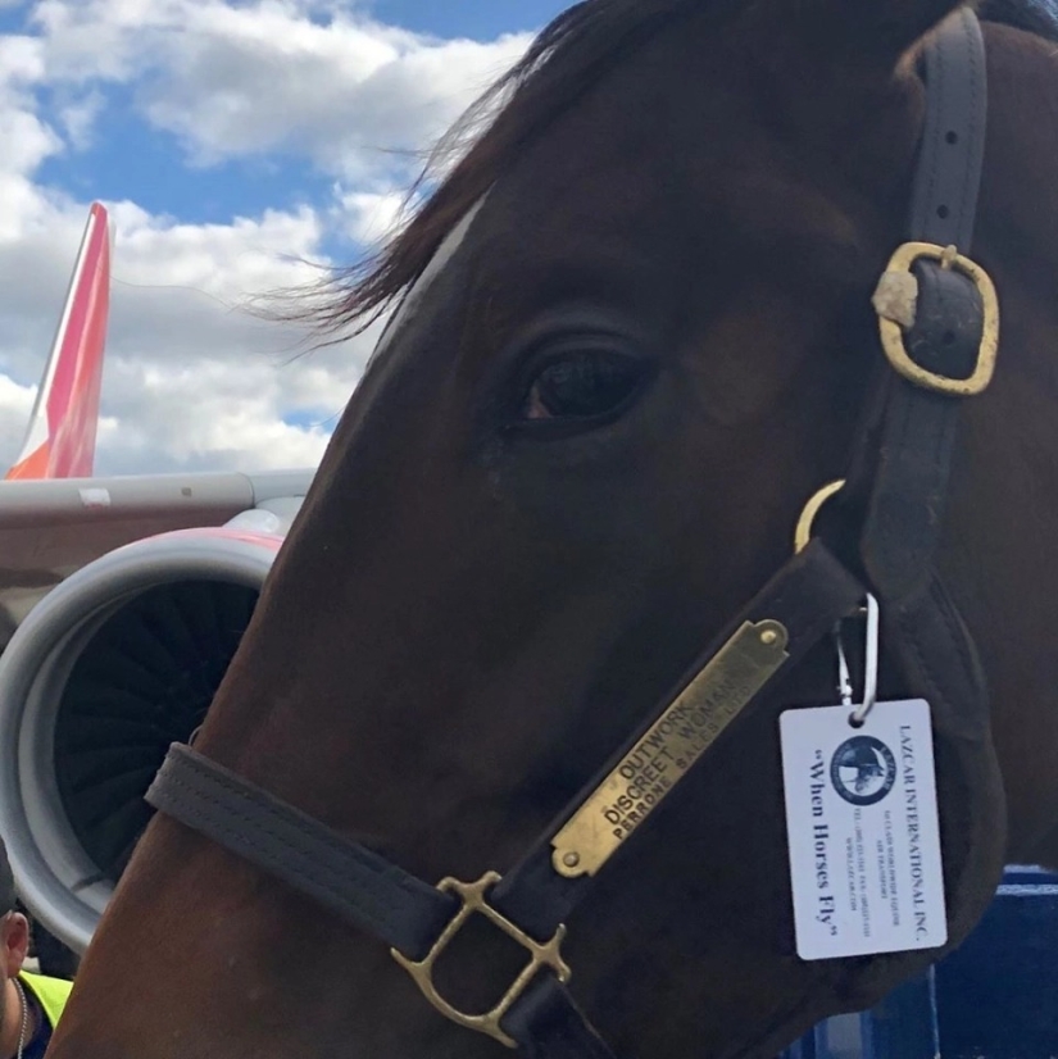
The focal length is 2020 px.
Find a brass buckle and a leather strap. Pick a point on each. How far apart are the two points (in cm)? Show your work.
Brass buckle: pixel (511, 931), depth ≈ 67.9 cm
Leather strap: pixel (804, 625), depth ≈ 67.7 cm
Gap across the image ≈ 14.3 cm
Depth gap = 67.9 − 67.7 = 0.2 cm
Distance = √(gap across the image² + depth gap²) = √(14.3² + 0.2²) = 14.3 cm
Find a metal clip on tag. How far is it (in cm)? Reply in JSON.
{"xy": [867, 667], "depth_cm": 68.3}
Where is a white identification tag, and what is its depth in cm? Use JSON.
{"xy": [863, 830], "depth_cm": 69.7}
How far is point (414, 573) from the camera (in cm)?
69.4
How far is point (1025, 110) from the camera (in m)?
0.76
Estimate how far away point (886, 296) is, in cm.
69.4
